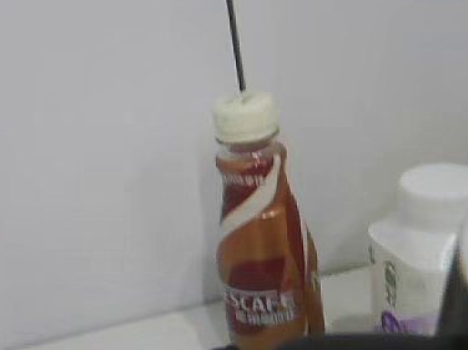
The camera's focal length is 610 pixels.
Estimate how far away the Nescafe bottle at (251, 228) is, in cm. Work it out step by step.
True size ≈ 4.3 cm
Opposite edges: (221, 233), (301, 220)
Apparent size = √((301 − 221)² + (233 − 220)²) = 81 px
Depth = focal length × true size / apparent size = 610 × 4.3 / 81 = 32.4 cm
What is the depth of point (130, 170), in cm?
38.1
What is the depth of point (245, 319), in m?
0.333
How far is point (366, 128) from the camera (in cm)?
41.1
